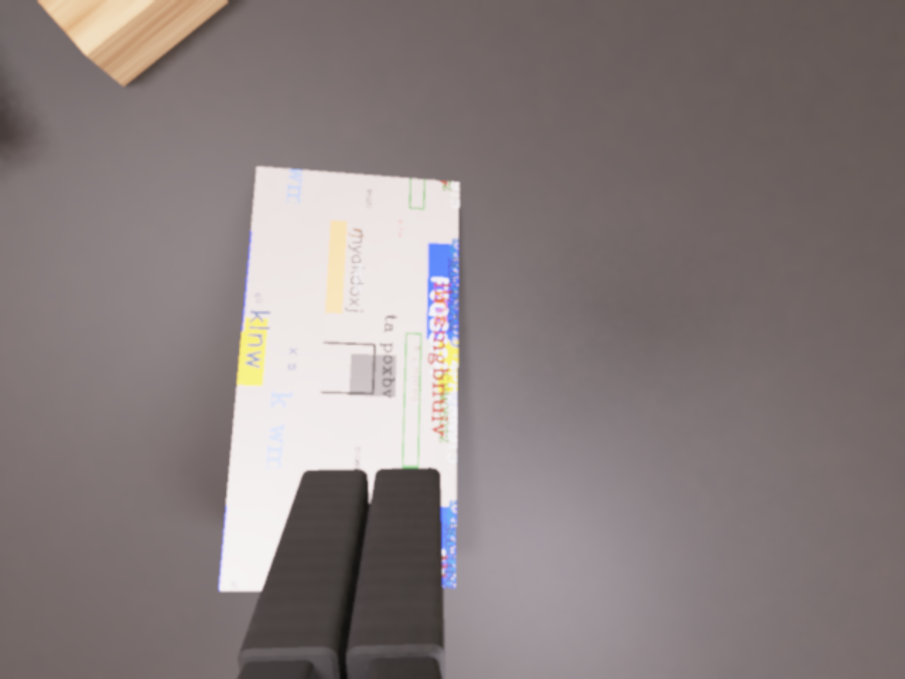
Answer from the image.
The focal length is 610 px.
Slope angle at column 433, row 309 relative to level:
17°
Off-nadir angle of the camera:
9°
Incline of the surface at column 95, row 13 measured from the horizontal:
0°
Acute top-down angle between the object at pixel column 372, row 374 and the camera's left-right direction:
87°
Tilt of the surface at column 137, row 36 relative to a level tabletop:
90°
